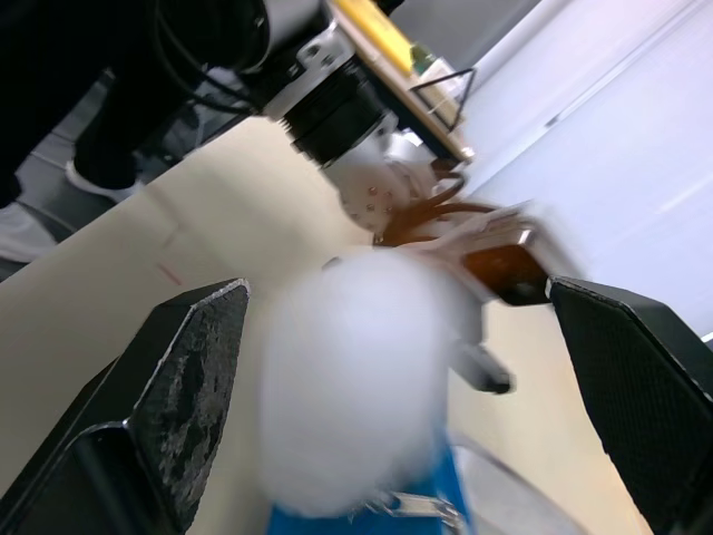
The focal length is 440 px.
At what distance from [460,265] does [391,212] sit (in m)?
0.087

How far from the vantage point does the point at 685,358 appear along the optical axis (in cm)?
6.2

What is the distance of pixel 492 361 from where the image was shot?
22.1 cm

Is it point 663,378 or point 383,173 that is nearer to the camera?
point 663,378

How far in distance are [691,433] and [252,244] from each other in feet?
0.867

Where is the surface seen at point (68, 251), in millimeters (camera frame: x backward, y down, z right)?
(-194, -5, -130)

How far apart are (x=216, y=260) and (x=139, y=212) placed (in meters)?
0.049

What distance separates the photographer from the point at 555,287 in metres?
0.099

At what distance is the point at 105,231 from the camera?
0.707ft

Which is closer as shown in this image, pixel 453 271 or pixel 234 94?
pixel 453 271

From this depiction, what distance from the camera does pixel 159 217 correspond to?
24.7 cm

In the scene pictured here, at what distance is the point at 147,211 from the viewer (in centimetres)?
24.4

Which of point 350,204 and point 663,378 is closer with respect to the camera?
point 663,378

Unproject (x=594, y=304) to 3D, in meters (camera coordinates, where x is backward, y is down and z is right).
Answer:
(-0.083, 0.008, 0.045)

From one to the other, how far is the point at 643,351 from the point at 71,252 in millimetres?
216

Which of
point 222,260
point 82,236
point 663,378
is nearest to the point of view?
point 663,378

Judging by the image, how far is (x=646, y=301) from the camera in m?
0.076

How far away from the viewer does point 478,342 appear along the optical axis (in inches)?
8.51

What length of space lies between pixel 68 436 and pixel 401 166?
9.50 inches

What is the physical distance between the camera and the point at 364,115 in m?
0.262

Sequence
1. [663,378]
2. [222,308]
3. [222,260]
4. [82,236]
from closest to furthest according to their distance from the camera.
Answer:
1. [663,378]
2. [222,308]
3. [82,236]
4. [222,260]

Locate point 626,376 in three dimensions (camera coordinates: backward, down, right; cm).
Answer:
(-7.2, 1.9, 4.5)
